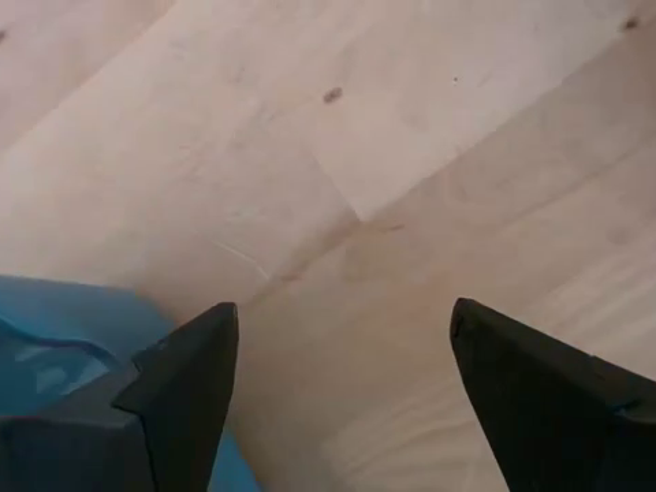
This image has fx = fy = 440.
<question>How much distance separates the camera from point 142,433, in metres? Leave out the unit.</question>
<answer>0.058</answer>
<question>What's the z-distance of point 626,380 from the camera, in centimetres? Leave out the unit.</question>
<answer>6.8</answer>
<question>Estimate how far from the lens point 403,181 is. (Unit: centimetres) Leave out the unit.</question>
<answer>13.5</answer>
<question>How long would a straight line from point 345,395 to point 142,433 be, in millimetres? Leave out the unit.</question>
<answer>85</answer>
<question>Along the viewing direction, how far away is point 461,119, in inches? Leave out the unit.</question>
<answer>5.3</answer>
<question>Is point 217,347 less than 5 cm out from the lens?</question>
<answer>No.</answer>
